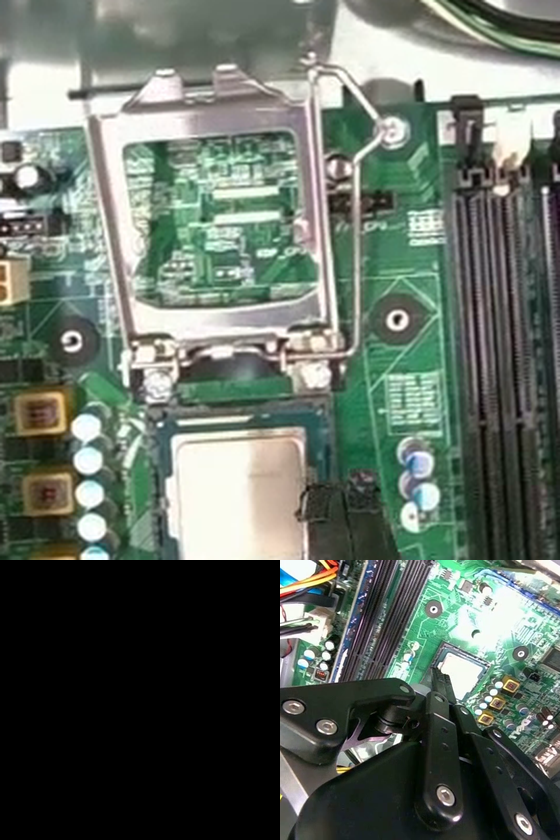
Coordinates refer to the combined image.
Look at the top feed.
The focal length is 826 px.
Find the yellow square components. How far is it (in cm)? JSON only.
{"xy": [42, 492], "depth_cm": 18.3}
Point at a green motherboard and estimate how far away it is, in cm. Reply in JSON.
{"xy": [415, 309], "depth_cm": 19.0}
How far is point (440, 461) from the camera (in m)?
0.190
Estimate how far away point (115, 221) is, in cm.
17.4
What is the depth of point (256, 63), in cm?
17.5
